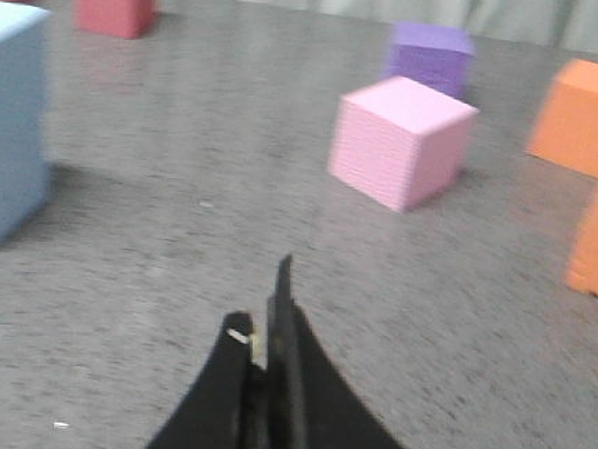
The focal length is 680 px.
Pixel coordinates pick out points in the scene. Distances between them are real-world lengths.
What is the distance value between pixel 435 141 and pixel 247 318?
1.109ft

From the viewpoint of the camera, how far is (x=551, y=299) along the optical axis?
0.392m

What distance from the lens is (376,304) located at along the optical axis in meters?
0.369

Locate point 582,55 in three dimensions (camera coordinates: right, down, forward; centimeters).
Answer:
(29.3, -17.6, 72.3)

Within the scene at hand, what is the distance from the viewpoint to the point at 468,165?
0.504 metres

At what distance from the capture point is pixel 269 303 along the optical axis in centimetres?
11.9

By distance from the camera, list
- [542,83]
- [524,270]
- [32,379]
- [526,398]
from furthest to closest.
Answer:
[542,83] > [524,270] > [526,398] > [32,379]

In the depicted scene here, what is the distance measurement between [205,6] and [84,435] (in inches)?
21.51

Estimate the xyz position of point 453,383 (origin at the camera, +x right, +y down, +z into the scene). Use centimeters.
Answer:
(7.2, 7.4, 33.2)

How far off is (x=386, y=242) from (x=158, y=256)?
0.446 ft

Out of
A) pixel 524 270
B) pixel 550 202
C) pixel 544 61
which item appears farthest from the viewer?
pixel 544 61

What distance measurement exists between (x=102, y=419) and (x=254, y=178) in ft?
0.681

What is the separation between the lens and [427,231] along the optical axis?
1.408 ft

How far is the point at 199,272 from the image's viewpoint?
370 mm

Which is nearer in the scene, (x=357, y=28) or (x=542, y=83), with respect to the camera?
(x=542, y=83)

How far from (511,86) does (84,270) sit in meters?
0.442

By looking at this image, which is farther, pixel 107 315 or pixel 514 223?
pixel 514 223

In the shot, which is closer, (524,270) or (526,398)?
(526,398)

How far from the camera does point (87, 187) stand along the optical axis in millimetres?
422

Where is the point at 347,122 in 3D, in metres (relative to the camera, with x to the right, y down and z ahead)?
(0.032, -0.067, 0.444)

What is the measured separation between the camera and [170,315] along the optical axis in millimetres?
341

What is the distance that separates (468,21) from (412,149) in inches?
15.06

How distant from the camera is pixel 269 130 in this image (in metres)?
0.511
